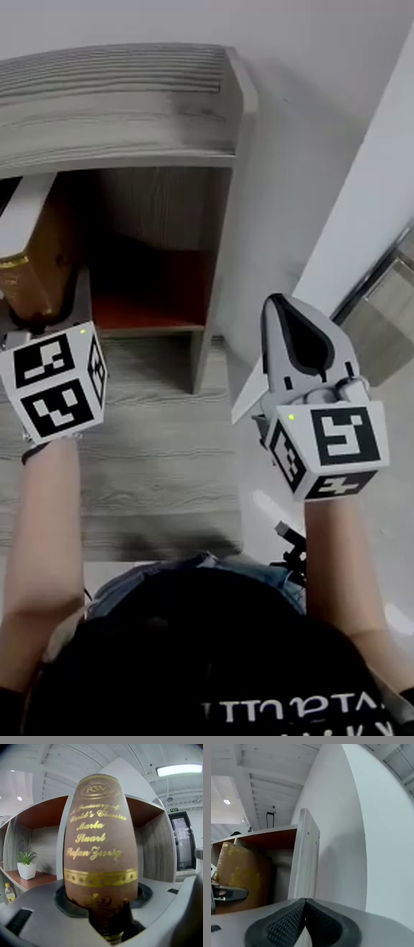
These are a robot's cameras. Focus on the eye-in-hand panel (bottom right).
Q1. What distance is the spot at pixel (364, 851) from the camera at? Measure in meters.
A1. ~0.197 meters

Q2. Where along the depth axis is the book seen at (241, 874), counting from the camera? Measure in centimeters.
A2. ~21.3 centimeters

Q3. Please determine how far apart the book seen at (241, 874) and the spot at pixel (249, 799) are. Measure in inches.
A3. ~100.9 inches

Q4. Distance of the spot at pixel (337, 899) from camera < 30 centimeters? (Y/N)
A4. Y

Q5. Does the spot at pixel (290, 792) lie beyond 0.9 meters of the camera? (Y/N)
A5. Y

